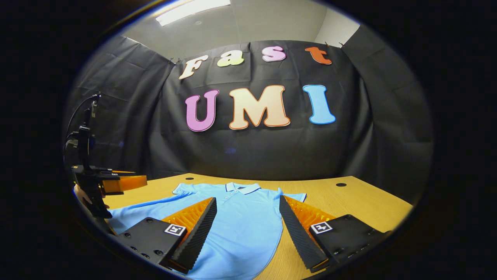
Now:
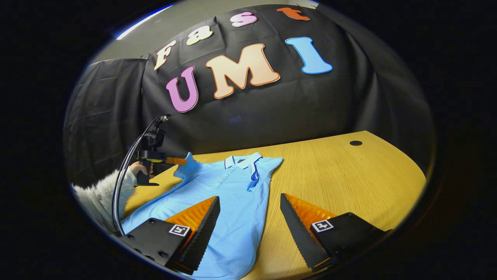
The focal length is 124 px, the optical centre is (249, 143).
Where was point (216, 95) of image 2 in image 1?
[231, 126]
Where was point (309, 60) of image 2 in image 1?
[317, 110]
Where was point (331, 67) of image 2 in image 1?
[334, 118]
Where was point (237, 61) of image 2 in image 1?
[257, 98]
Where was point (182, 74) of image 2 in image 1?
[205, 95]
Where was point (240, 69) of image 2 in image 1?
[258, 107]
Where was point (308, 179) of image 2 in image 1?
hidden
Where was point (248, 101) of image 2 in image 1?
[257, 138]
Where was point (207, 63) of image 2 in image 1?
[231, 92]
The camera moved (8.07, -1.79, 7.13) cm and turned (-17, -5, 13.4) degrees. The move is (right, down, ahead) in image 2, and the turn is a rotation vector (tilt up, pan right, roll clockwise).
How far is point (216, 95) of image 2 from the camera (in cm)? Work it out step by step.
Same point in image 1: (231, 126)
Lens distortion: too large to triangulate
Depth ≈ 62.9 cm
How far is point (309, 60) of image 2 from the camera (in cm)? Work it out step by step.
Same point in image 1: (317, 110)
Lens distortion: too large to triangulate
Depth ≈ 42.2 cm
